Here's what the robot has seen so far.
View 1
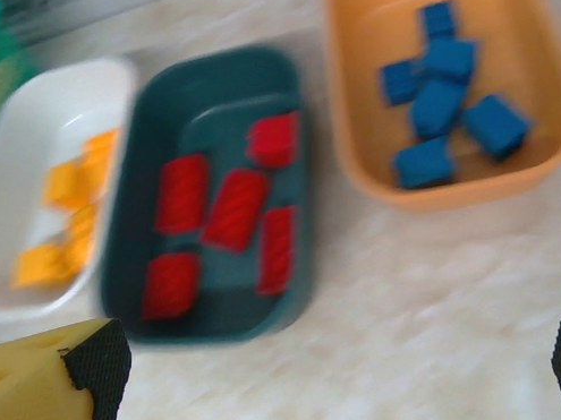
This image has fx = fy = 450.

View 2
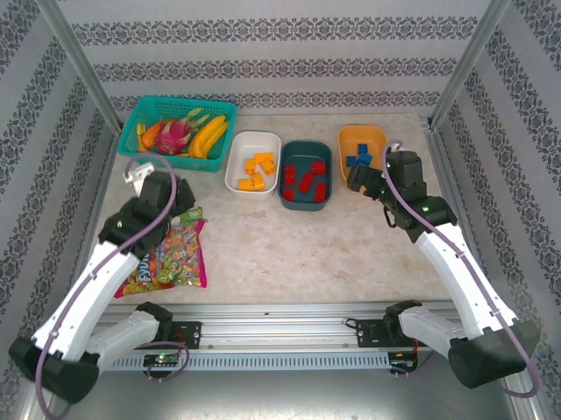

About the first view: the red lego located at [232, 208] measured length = 7 cm
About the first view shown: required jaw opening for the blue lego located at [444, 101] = 4 cm
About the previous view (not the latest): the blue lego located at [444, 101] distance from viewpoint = 35 cm
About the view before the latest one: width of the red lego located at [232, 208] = 4 cm
